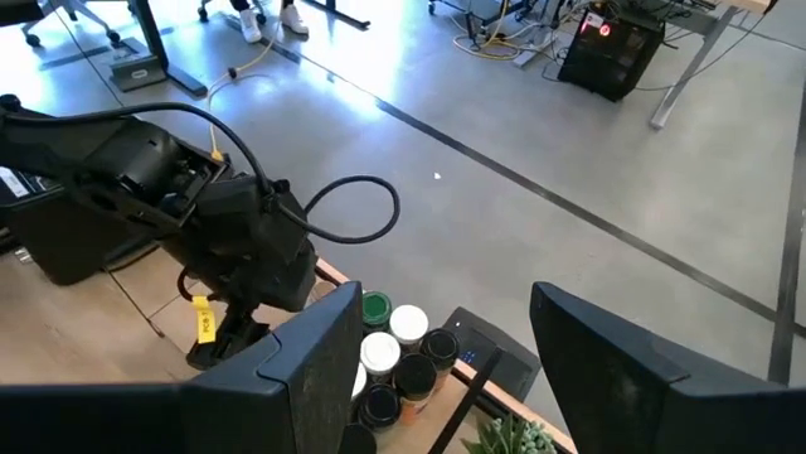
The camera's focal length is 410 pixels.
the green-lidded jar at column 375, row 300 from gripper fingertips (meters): 0.391
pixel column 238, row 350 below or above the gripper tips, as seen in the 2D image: below
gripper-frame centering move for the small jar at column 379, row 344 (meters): 0.045 left, then 0.222 down
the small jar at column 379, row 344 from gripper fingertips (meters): 0.360
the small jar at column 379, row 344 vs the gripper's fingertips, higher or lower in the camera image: lower
